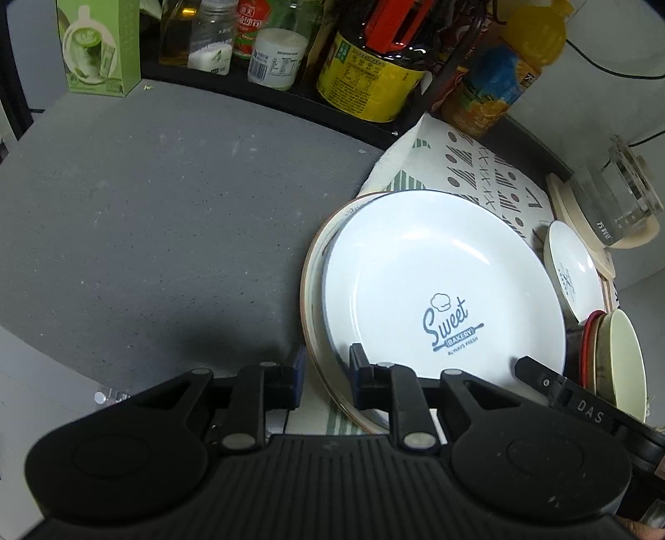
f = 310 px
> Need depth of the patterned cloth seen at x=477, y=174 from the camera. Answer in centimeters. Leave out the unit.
36.4
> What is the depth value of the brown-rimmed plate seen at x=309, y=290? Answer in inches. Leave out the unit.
7.1
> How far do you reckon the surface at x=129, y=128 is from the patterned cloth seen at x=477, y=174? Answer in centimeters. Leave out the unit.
41.5
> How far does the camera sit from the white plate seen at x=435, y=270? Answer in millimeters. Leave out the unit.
223
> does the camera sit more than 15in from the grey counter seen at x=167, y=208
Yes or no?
No
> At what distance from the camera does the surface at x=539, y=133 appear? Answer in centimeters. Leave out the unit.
42.8
